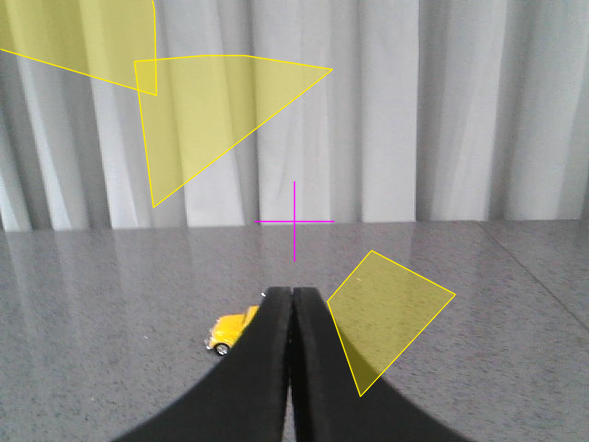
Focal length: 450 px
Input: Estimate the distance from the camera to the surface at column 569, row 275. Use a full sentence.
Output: The camera is separated from the surface at column 569, row 275 by 628 mm.
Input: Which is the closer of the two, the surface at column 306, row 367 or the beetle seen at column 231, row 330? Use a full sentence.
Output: Of the two, the surface at column 306, row 367 and the beetle seen at column 231, row 330, the one nearest the camera is the surface at column 306, row 367.
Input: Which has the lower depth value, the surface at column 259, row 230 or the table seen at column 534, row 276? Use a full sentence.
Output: Comparing the surface at column 259, row 230 with the table seen at column 534, row 276, the nearer to the camera is the table seen at column 534, row 276.
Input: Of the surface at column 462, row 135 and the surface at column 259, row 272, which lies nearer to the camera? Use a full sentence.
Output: In this photo, of the surface at column 462, row 135 and the surface at column 259, row 272, the one closer to the camera is the surface at column 259, row 272.
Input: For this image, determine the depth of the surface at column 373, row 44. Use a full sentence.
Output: The depth of the surface at column 373, row 44 is 702 mm.
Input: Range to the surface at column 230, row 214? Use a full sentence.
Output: From where the picture was taken, the surface at column 230, row 214 is about 811 mm away.
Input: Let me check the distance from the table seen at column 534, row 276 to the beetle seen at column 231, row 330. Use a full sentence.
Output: Going straight from the table seen at column 534, row 276 to the beetle seen at column 231, row 330 covers 424 mm.
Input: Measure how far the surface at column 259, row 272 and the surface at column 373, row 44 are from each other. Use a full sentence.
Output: Measured point to point, the surface at column 259, row 272 and the surface at column 373, row 44 are 387 mm apart.
